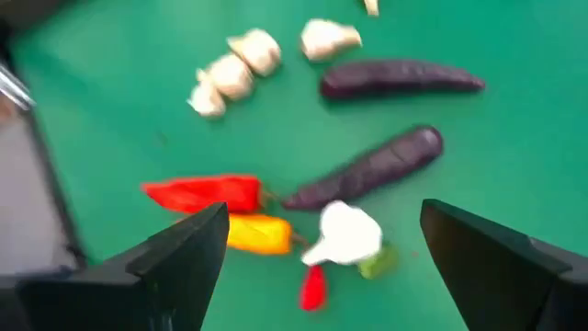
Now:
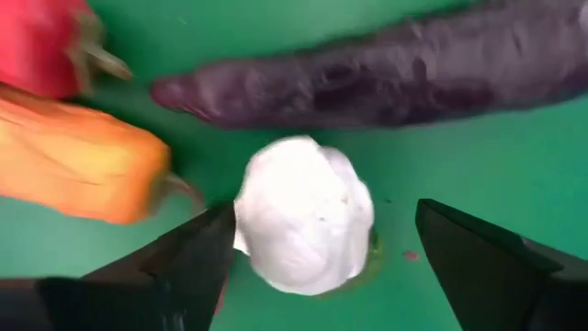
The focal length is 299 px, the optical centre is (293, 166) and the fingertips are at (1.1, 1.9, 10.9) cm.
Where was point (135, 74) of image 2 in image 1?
[276, 198]
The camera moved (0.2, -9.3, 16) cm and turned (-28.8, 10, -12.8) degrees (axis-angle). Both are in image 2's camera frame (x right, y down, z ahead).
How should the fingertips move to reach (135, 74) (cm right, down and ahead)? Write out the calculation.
Same point in image 1: (276, 198)
Lens distortion: small
With the camera's turn undone = (276, 198) rotated by (28.8, -10, 12.8) degrees = (229, 29)
Shift in x = 229 - 135 = 94 px
Pixels from centre = 229 - 293 = -64 px
Depth = (focal length * move right - pixels from centre * move ahead) / shift = (299 * 0.2 - (-64) * 16) / 94 = (59.8 - (-1024)) / 94 = 1083.8 / 94 = 11.5 cm
Right of the camera = (x - centre x) * depth / focal length = (135 - 293) * 11.5 / 299 = -6.1 cm
Down from the camera = (y - centre y) * depth / focal length = (74 - 166) * 11.5 / 299 = -3.5 cm
From the fingertips = (right, down, depth) - fingertips = (-6.1, -3.5, 11.5) - (1.1, 1.9, 10.9) = (-7.2, -5.4, 0.6) cm
Between the fingers? no
